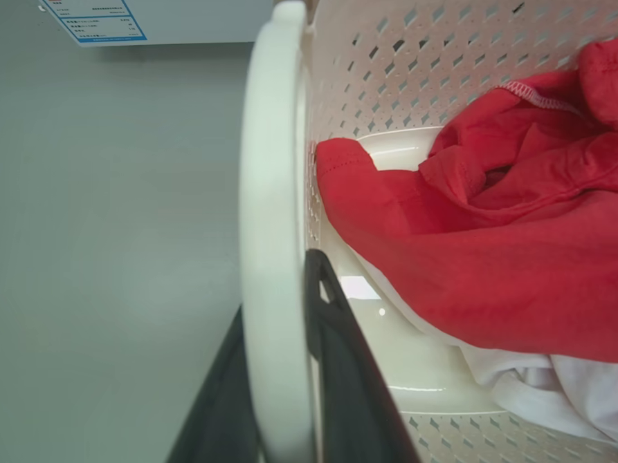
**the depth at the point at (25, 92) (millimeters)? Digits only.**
227

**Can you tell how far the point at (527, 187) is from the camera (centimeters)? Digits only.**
15.5

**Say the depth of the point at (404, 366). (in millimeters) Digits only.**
189

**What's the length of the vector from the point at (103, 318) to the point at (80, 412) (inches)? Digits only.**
2.6

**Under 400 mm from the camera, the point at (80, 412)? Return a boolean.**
true

